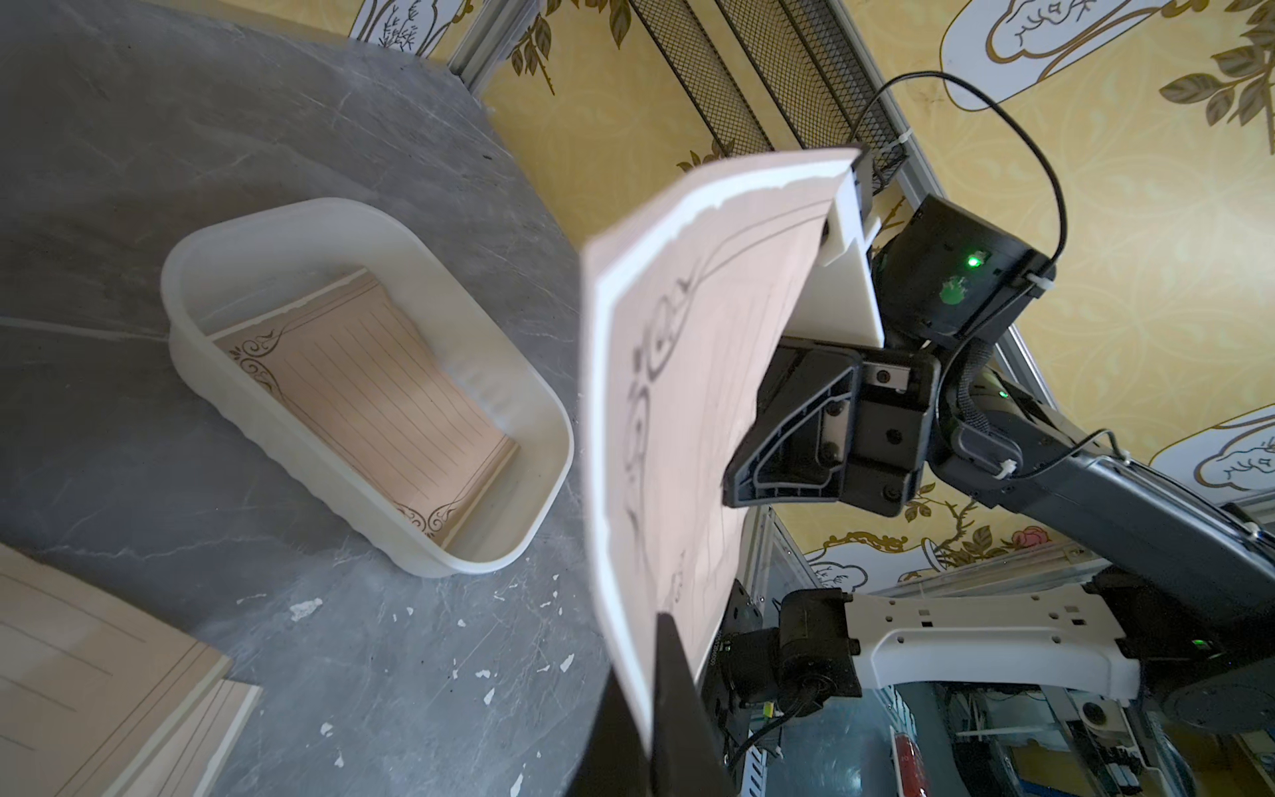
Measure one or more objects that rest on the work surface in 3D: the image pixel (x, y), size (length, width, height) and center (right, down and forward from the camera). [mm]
white plastic basket: [222, 275], [249, 166, 61], [-163, 0, 314] mm

